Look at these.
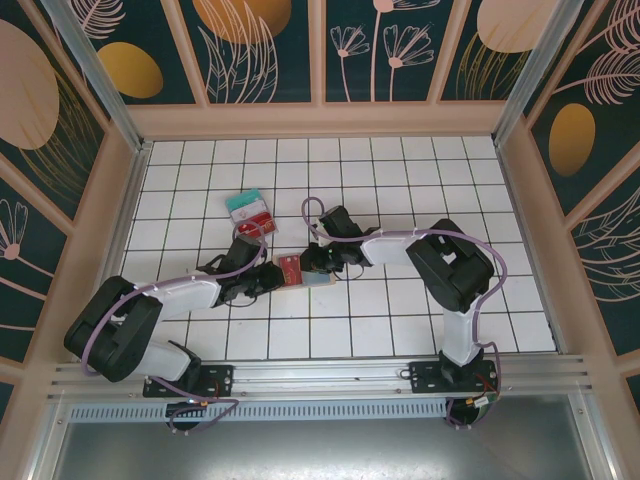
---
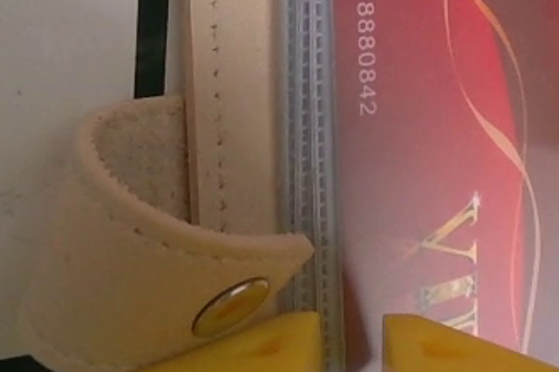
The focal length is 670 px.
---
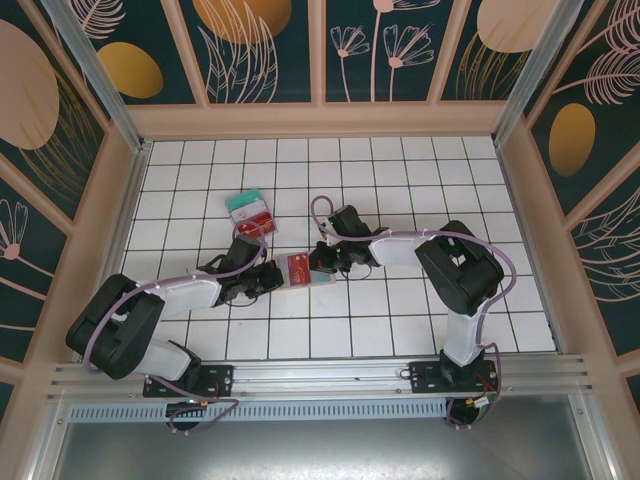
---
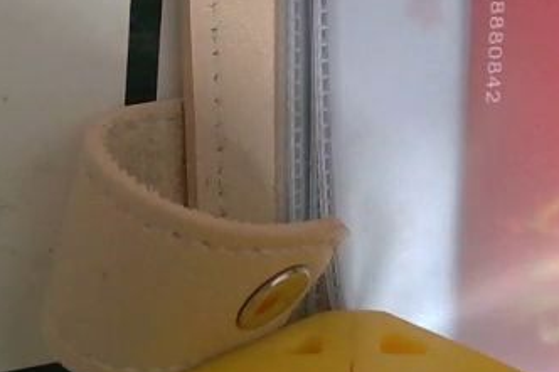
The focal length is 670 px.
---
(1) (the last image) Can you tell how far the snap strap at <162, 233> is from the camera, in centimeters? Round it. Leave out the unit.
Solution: 7
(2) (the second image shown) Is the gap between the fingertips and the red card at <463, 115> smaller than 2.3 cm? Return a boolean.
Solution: false
